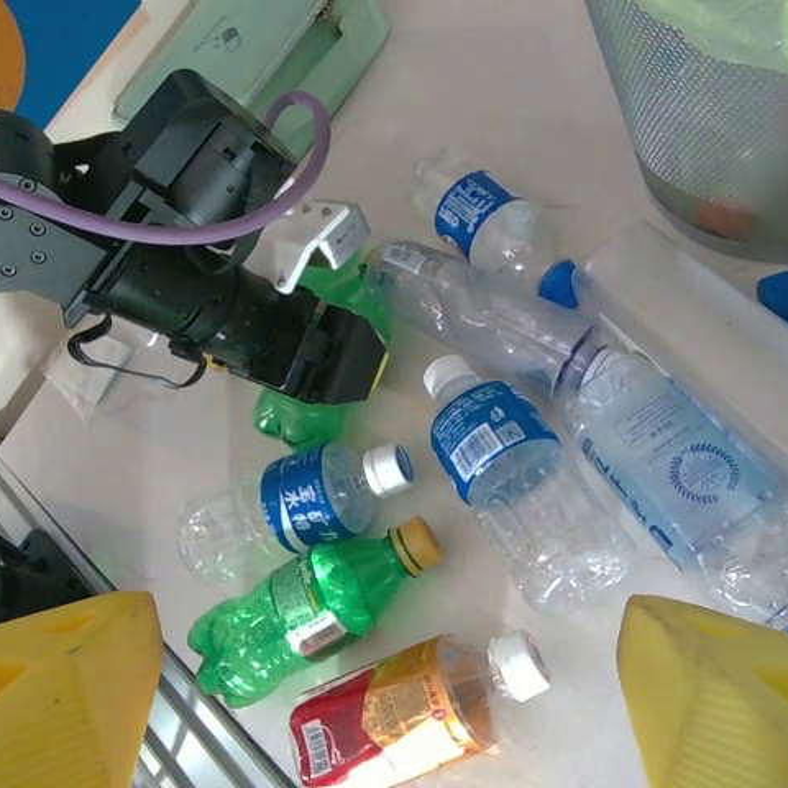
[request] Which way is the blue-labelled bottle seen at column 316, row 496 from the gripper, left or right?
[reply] left
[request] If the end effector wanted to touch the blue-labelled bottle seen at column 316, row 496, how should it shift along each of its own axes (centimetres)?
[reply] 4.3 centimeters left, then 15.6 centimeters down, then 24.8 centimeters forward
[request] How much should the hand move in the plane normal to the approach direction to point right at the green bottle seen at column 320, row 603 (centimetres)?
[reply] 3.7 centimeters left, then 19.1 centimeters down
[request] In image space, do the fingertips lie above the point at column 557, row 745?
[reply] yes
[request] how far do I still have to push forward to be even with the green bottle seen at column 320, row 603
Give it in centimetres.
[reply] 19.7 centimeters
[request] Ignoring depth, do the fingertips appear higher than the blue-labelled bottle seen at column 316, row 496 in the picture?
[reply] no
